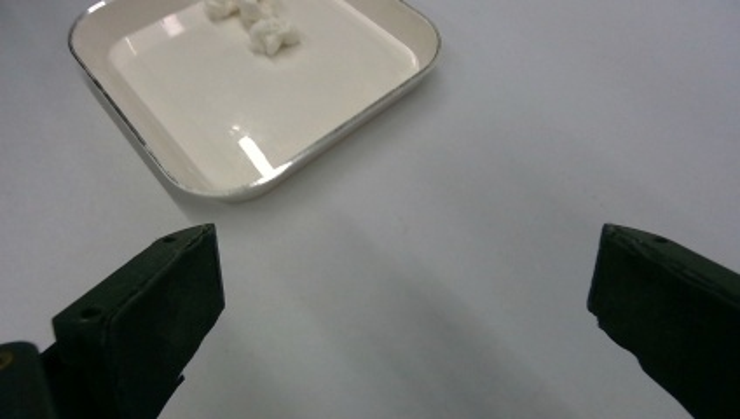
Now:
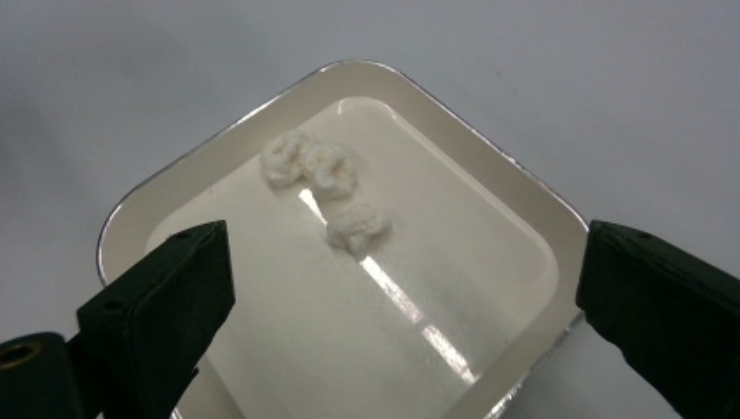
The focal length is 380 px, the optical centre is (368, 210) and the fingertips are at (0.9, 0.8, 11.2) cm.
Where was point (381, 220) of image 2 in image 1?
[289, 26]
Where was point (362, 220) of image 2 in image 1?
[274, 24]
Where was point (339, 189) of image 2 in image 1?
[261, 12]
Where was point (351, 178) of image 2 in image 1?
[271, 9]
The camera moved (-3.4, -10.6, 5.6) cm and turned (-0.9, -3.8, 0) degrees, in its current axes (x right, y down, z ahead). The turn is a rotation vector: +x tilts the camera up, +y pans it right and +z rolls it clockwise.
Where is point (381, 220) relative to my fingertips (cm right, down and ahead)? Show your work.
Same point in image 1: (289, 26)
Lens distortion: small
With the camera's turn undone = (289, 26) rotated by (0.9, 3.8, 0) degrees = (314, 21)
Disparity in y = 21 − 220 = -199 px
Pixels from centre = 21 − 210 = -189 px
Depth = (focal length × move down − pixels from centre × move ahead) / disparity = (380 × (-10.6) − (-189) × 5.6) / (-199) = (-4028 − (-1058.4)) / (-199) = -2969.6 / (-199) = 14.9 cm
Right of the camera = (x − centre x) × depth / focal length = (381 − 368) × 14.9 / 380 = 0.5 cm
Down from the camera = (y − centre y) × depth / focal length = (220 − 210) × 14.9 / 380 = 0.4 cm
From the fingertips = (right, down, depth) − fingertips = (0.5, 0.4, 14.9) − (0.9, 0.8, 11.2) = (-0.4, -0.4, 3.7) cm
Between the fingers? no
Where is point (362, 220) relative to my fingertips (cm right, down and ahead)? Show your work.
Same point in image 1: (274, 24)
Lens distortion: small
With the camera's turn undone = (274, 24) rotated by (0.9, 3.8, 0) degrees = (300, 19)
Disparity in y = 19 − 220 = -201 px
Pixels from centre = 19 − 210 = -191 px
Depth = (focal length × move down − pixels from centre × move ahead) / disparity = (380 × (-10.6) − (-191) × 5.6) / (-201) = (-4028 − (-1069.6)) / (-201) = -2958.4 / (-201) = 14.7 cm
Right of the camera = (x − centre x) × depth / focal length = (362 − 368) × 14.7 / 380 = -0.2 cm
Down from the camera = (y − centre y) × depth / focal length = (220 − 210) × 14.7 / 380 = 0.4 cm
From the fingertips = (right, down, depth) − fingertips = (-0.2, 0.4, 14.7) − (0.9, 0.8, 11.2) = (-1.1, -0.4, 3.5) cm
Between the fingers? no
